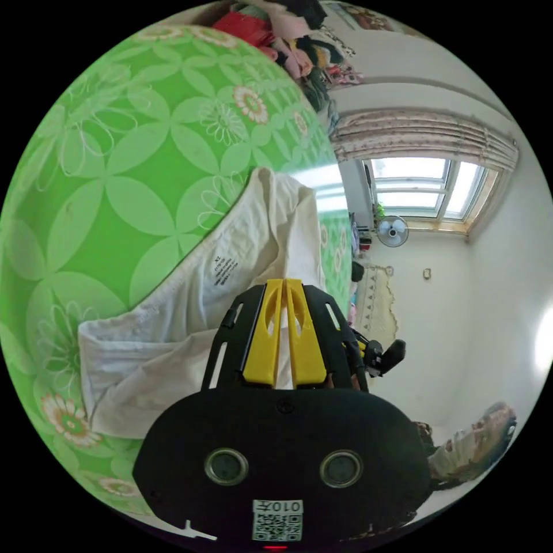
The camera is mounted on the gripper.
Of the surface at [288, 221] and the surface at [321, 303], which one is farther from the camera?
the surface at [288, 221]
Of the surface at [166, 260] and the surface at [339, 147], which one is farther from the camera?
the surface at [339, 147]
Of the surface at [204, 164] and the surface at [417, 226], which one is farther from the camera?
the surface at [417, 226]
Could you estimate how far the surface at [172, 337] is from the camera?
roughly 9.8 centimetres
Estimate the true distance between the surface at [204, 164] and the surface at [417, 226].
roughly 288.8 centimetres
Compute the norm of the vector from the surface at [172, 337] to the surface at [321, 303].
roughly 10.5 centimetres
